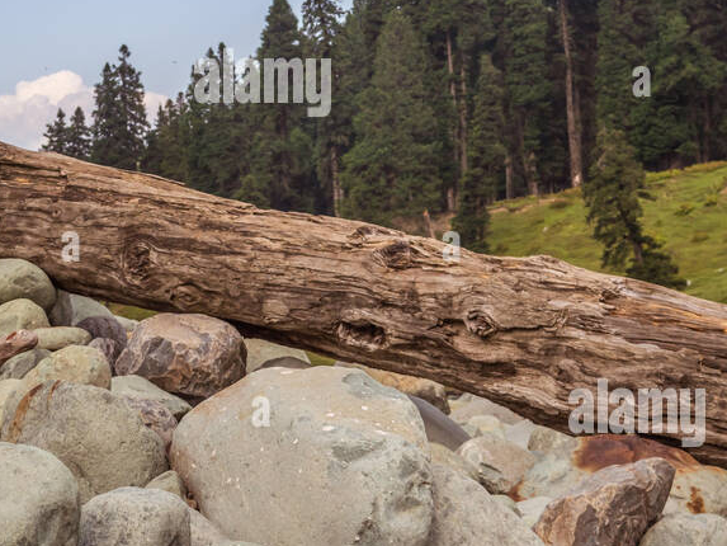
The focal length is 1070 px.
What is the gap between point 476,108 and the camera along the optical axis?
65576 millimetres

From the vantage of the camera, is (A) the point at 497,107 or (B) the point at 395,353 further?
(A) the point at 497,107

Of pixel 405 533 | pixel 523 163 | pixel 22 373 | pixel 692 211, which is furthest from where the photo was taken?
pixel 523 163

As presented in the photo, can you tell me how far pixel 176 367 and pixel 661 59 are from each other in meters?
69.4

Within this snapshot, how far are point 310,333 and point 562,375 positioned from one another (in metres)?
2.52

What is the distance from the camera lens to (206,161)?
6590cm

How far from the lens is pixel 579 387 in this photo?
10.4m

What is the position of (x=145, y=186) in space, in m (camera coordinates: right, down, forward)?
(-2.46, -0.97, 11.87)

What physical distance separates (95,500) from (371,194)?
168 feet

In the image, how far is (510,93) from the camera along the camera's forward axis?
75139mm

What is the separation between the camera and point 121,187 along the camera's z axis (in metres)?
11.8

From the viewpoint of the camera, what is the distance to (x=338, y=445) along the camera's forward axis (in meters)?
6.40

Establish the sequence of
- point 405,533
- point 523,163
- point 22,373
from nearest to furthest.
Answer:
point 405,533
point 22,373
point 523,163

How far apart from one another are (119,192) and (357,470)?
21.1 feet

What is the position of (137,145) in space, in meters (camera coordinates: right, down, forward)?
(-14.50, -8.13, 67.32)

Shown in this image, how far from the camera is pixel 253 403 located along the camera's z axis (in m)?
7.06

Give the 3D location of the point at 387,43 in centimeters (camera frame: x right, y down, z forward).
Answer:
(151, -1434, 6631)

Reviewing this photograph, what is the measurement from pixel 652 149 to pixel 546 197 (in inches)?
316

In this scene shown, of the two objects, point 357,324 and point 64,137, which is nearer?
point 357,324

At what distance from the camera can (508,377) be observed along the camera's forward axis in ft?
34.9

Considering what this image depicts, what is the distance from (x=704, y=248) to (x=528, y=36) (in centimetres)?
2563

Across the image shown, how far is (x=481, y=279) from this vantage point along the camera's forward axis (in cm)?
1055

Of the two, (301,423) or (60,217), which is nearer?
(301,423)
